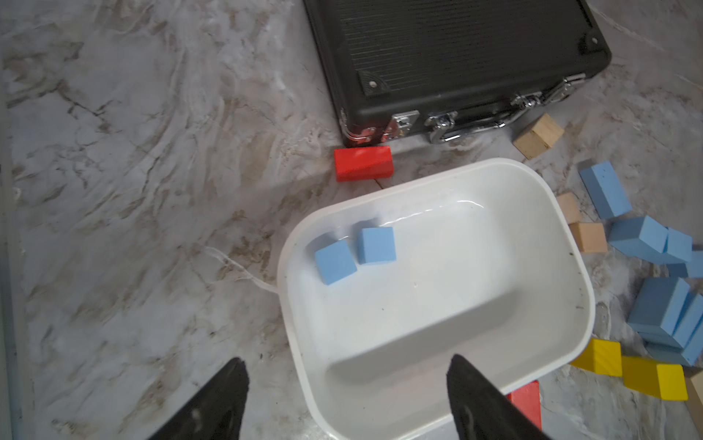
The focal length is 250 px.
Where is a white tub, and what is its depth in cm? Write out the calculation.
Position in the image: (569, 266)
Edge pixels: (290, 348), (581, 256)
Size in pixels = sqrt((581 - 290)**2 + (348 - 256)**2) = 305 px
True size ~ 24.6 cm
Depth = focal length * true size / size in pixels = 250 * 24.6 / 305 = 20.2 cm
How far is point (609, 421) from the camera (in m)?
0.254
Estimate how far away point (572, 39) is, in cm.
26.2
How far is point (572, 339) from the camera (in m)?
0.202
